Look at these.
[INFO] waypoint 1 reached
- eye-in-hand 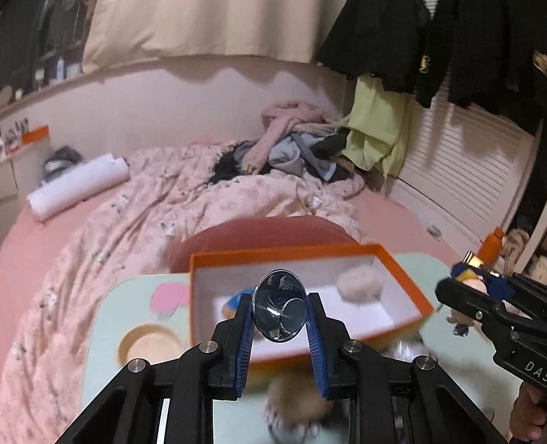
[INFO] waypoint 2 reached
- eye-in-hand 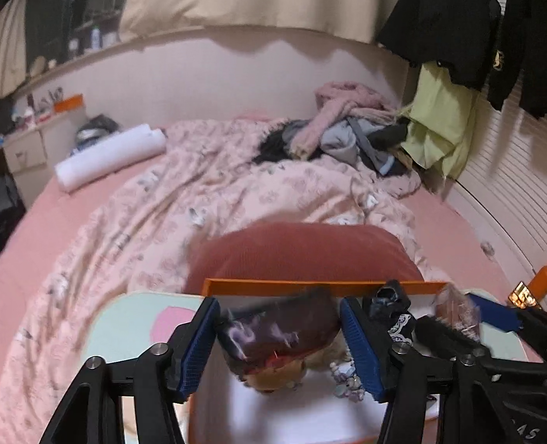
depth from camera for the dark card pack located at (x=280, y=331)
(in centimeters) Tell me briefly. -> The camera is 8.9 centimetres from the dark card pack located at (x=280, y=331).
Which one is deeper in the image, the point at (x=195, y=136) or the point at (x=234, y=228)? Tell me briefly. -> The point at (x=195, y=136), I'd say.
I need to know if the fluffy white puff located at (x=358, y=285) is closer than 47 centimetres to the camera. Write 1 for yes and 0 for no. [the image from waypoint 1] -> 1
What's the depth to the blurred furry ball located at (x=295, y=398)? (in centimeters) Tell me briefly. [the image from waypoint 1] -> Somewhere near 13.9 centimetres.
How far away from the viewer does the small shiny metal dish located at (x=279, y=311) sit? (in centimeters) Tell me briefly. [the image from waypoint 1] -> About 10.6 centimetres from the camera.
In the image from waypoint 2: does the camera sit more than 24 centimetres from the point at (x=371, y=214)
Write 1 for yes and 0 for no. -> 1
